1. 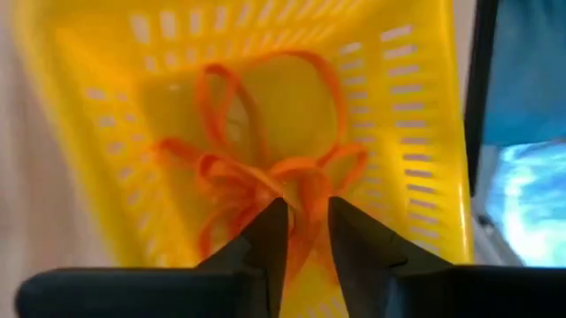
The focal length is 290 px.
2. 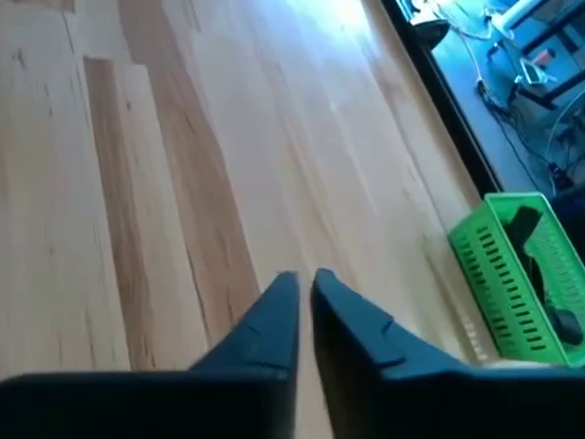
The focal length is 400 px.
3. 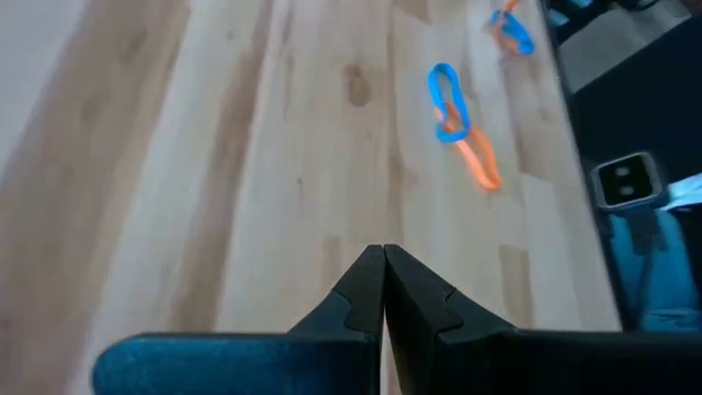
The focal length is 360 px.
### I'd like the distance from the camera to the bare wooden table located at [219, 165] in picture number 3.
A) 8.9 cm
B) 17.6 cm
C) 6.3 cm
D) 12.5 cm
B

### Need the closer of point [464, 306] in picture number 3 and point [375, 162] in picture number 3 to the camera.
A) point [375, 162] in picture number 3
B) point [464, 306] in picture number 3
B

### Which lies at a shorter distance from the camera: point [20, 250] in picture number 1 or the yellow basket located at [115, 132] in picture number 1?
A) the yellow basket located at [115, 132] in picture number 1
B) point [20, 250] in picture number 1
A

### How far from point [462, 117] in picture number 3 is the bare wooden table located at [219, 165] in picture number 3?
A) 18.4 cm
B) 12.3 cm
A

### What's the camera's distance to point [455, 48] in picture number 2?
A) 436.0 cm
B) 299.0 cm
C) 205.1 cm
B

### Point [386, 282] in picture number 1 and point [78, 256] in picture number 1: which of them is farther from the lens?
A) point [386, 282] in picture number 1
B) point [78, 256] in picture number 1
B

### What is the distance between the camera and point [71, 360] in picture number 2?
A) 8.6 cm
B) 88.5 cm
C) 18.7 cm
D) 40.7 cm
C

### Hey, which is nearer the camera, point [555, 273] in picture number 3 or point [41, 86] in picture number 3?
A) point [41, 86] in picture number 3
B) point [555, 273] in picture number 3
A

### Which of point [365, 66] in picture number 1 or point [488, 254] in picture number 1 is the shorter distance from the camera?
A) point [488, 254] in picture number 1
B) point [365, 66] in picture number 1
B

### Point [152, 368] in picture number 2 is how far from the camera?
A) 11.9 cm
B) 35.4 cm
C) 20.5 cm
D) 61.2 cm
C

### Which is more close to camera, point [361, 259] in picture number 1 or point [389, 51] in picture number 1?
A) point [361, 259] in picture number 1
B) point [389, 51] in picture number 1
A

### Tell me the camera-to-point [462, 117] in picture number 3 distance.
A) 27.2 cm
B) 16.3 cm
A

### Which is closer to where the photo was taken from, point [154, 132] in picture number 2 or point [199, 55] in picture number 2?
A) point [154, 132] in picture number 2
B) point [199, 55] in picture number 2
A

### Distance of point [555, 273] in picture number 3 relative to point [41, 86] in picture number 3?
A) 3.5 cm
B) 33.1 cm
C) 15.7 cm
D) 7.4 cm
B

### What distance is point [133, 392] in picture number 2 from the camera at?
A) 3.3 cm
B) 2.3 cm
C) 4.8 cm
A

